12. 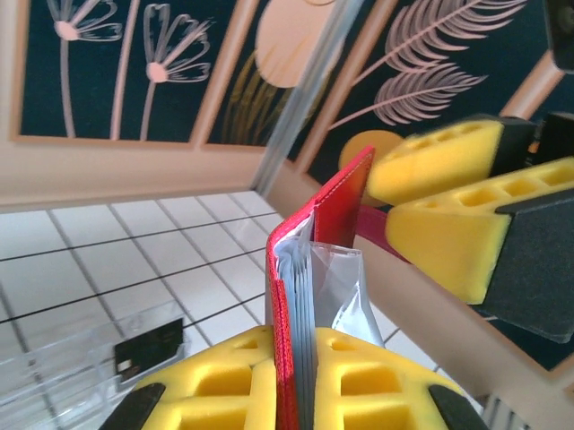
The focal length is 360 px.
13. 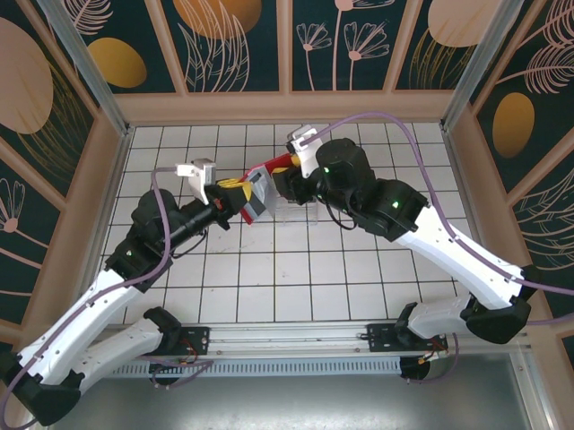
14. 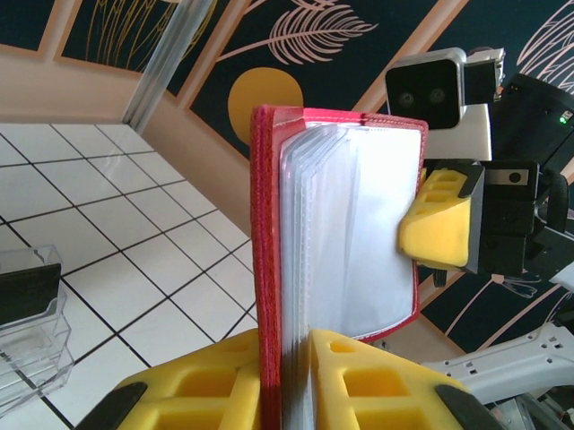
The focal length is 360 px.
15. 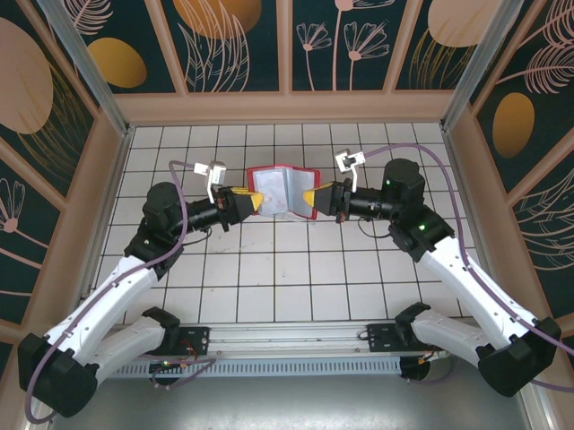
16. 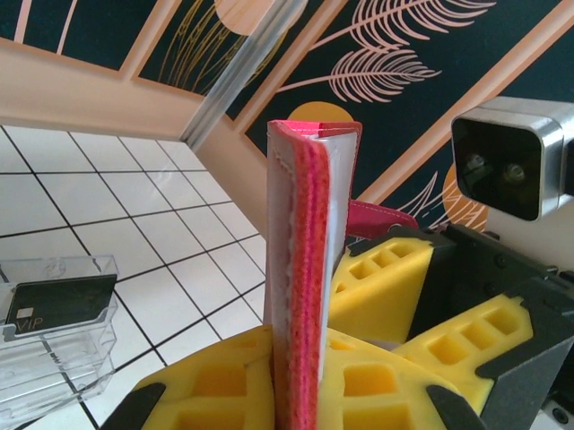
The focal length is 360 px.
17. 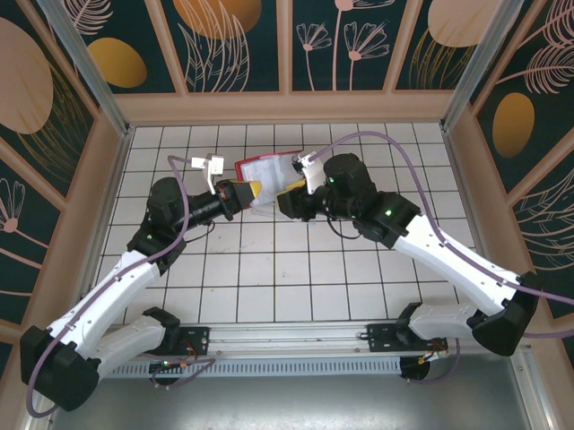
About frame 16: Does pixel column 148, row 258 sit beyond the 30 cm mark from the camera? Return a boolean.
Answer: True
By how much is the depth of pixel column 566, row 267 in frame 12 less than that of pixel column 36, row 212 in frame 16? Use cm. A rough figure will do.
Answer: 35 cm.
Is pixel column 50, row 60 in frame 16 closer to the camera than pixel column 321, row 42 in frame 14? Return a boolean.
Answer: True
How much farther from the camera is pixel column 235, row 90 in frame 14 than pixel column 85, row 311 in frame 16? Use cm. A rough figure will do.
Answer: 46 cm.
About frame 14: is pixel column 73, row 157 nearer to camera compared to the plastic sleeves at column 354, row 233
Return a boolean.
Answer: False
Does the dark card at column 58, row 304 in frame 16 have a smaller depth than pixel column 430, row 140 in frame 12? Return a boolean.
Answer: False
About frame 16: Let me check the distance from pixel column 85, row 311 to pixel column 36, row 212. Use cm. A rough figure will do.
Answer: 20 cm.
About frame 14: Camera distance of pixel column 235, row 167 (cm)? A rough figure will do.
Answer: 83 cm.
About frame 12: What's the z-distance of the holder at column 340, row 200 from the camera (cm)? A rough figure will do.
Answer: 14 cm.
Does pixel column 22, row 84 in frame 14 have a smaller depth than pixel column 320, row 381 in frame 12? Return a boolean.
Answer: False
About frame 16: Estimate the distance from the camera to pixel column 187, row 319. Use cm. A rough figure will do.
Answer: 50 cm.
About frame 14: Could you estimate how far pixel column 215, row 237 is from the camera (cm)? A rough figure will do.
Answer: 71 cm.
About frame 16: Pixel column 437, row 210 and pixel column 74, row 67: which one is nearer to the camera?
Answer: Pixel column 74, row 67.
